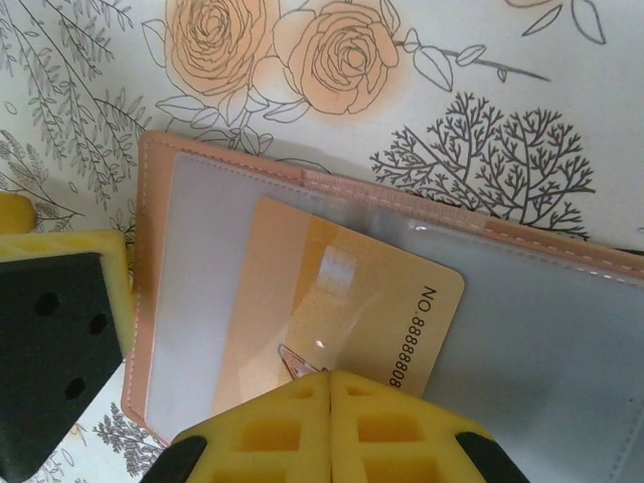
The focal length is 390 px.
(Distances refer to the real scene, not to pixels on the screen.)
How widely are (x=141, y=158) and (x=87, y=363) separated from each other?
6.4 centimetres

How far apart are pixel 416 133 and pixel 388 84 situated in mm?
13

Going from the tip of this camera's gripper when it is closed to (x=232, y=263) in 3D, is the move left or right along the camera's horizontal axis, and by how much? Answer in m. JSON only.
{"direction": "left", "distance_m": 0.028}

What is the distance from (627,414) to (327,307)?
68mm

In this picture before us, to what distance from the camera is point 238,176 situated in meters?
0.111

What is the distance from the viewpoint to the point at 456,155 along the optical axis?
3.42 inches

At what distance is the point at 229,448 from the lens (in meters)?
0.061

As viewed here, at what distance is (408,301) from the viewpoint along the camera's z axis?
94 millimetres

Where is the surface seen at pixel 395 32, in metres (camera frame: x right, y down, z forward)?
(0.016, -0.048, 0.089)

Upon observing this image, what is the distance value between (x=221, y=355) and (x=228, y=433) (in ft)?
0.200

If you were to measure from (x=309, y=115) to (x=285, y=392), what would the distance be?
67 mm

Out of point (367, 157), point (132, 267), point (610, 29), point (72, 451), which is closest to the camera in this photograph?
point (610, 29)

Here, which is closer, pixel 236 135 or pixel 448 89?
pixel 448 89

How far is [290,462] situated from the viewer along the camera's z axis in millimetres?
57

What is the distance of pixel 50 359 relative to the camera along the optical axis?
0.094 m

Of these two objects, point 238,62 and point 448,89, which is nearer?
point 448,89

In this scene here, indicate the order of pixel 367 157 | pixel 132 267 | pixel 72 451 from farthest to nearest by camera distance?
pixel 72 451, pixel 132 267, pixel 367 157

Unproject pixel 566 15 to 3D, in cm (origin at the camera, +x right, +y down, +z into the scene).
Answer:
(4.7, -4.4, 7.5)

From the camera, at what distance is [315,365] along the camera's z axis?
10.8cm

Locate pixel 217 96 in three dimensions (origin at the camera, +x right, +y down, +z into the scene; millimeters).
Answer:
(-31, -42, 113)

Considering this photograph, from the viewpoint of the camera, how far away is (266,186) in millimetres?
107

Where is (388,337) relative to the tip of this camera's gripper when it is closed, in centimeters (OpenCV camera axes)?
(1.5, -1.2, 0.4)

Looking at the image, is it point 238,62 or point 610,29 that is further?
point 238,62

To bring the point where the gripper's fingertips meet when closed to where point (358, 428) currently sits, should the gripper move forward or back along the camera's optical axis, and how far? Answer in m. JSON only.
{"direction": "back", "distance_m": 0.027}

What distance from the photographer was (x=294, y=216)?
4.11 inches

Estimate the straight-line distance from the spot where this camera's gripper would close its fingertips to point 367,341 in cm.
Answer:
1.6
